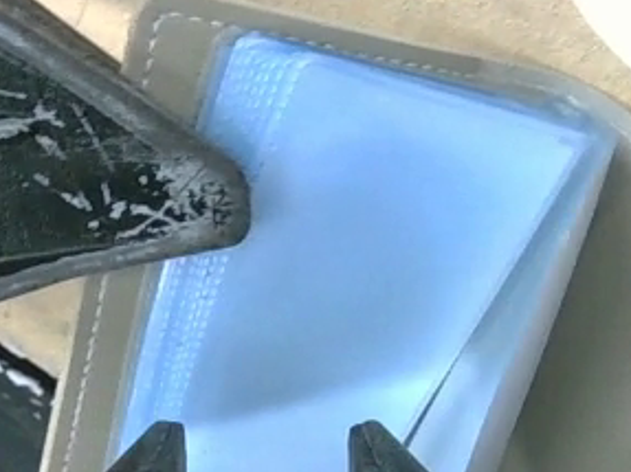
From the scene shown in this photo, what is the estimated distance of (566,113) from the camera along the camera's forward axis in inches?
6.09

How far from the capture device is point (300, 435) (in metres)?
0.162

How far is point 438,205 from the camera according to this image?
0.147 metres

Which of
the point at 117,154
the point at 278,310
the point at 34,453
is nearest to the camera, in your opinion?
the point at 117,154

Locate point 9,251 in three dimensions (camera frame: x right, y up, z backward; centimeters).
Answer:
(-4.4, -0.2, -12.2)

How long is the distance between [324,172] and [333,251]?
14mm

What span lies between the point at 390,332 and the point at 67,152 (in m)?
0.067

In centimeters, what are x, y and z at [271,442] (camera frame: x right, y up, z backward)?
(-0.8, -3.9, -16.2)

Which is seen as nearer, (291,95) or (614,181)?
(291,95)

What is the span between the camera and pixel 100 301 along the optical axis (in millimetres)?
141

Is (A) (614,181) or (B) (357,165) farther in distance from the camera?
(A) (614,181)

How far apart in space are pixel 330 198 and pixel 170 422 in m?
0.048

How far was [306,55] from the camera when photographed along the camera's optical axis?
0.129m

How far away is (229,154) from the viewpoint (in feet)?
0.433

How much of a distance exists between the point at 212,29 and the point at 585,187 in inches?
2.75

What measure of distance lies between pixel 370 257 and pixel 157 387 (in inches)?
1.70

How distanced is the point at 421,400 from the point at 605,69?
0.068 m

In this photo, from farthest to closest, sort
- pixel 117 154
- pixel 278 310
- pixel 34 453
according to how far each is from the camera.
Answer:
pixel 34 453
pixel 278 310
pixel 117 154

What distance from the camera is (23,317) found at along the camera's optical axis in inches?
9.68

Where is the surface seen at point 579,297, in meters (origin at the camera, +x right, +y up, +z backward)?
(0.052, -0.012, -0.172)

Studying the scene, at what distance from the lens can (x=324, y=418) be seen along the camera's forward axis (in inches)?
6.39

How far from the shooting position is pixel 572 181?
152mm

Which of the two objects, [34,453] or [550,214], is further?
[34,453]
